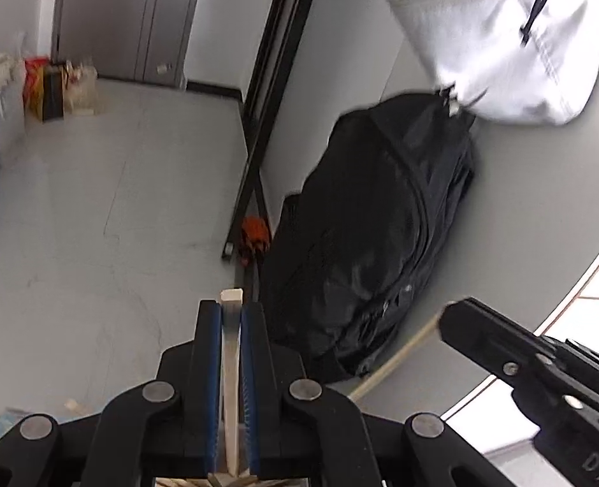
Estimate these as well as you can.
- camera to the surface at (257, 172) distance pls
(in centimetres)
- 104.0 centimeters
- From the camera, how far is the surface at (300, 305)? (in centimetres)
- 54.8 centimeters
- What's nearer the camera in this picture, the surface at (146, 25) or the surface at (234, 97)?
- The surface at (146, 25)
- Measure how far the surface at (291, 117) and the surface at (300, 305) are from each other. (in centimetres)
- 85.4 centimeters
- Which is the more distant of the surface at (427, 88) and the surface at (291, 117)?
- The surface at (291, 117)
